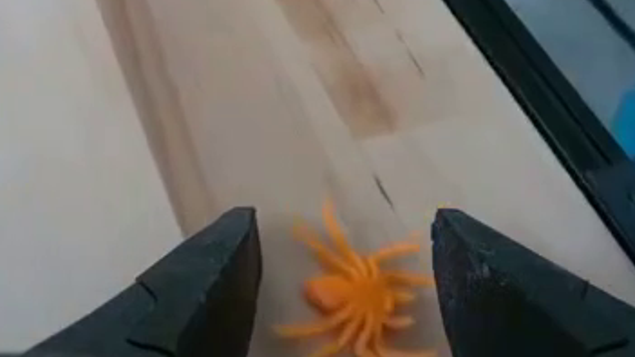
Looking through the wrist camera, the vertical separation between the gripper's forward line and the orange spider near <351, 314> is 0.010 meters down.
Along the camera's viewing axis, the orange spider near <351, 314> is 0.105 meters out.
